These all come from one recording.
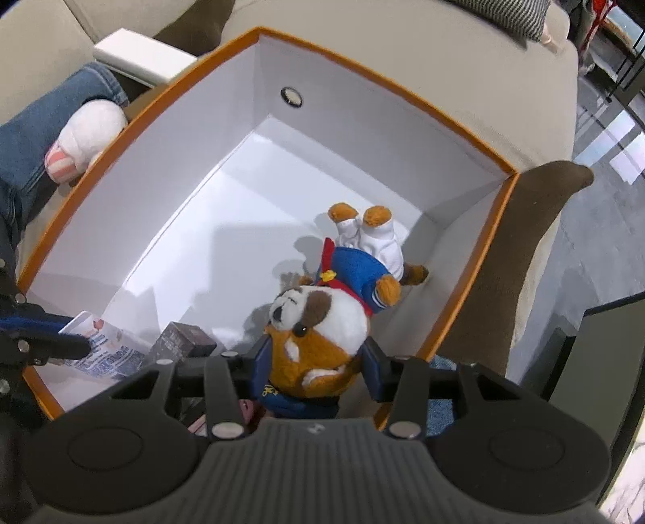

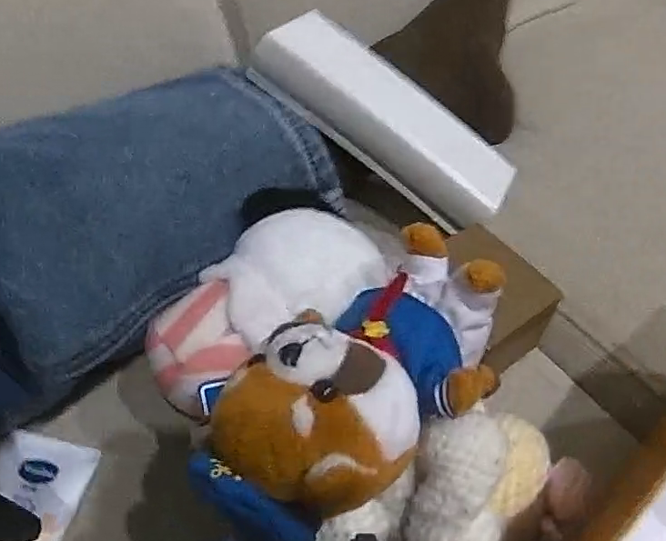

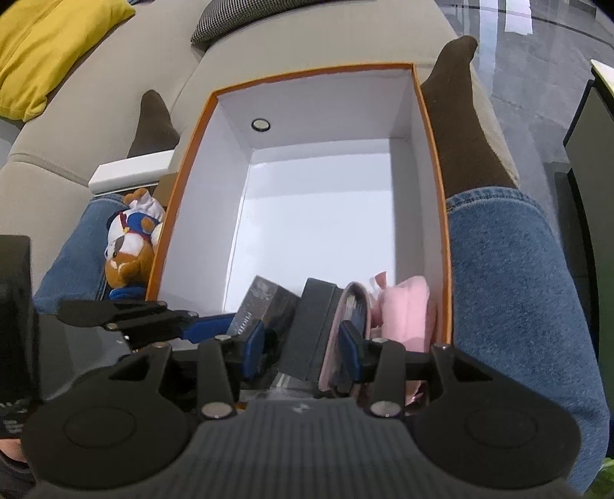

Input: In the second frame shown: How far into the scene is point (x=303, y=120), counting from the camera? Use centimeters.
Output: I'd estimate 36.4 centimeters.
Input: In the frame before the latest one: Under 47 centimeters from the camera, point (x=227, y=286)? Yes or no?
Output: Yes.
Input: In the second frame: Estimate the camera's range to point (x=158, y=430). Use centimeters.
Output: About 30.4 centimeters.
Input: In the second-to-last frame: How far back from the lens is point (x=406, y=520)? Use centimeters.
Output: Depth: 21.4 centimeters.
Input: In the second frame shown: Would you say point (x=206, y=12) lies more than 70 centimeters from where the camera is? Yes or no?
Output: No.
